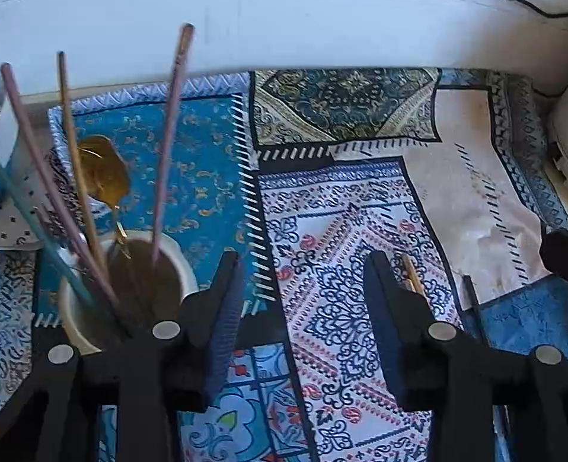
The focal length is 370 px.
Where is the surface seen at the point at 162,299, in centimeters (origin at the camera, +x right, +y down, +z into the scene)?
(-8.3, 4.9, 23.7)

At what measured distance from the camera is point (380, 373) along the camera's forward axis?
290mm

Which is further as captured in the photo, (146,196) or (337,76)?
(337,76)

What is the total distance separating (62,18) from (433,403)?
15.57 inches

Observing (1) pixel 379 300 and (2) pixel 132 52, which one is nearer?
(1) pixel 379 300

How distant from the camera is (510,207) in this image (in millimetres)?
382

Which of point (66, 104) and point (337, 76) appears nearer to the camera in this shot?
point (66, 104)

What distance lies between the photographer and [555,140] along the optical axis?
0.419 metres

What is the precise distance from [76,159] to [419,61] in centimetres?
39.1

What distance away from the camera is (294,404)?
0.891 feet

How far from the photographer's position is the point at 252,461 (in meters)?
0.246

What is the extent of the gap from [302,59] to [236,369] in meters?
0.318

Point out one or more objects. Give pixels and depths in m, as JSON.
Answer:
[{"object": "gold spoon", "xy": [104, 168], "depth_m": 0.197}, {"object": "white cup", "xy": [126, 293], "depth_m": 0.233}, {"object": "patterned cloth", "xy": [335, 322], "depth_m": 0.309}]

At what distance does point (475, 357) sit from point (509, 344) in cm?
31.3

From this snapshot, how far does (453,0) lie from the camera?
311 mm

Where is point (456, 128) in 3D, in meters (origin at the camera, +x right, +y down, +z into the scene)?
(0.236, -0.134, 0.441)

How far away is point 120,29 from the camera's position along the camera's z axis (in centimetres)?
29.3

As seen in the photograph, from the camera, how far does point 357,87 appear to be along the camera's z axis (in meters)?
0.391
